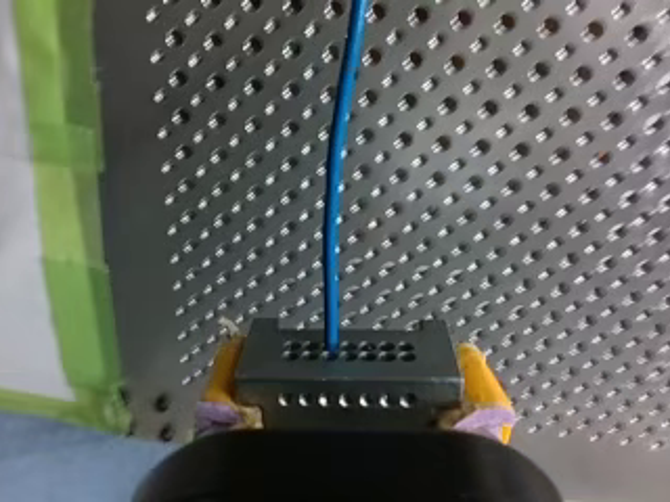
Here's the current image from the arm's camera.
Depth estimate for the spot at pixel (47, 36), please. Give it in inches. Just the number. 13.0
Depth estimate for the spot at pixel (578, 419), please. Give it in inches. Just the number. 16.1
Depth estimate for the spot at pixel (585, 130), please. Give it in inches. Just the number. 12.4
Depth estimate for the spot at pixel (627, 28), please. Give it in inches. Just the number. 11.4
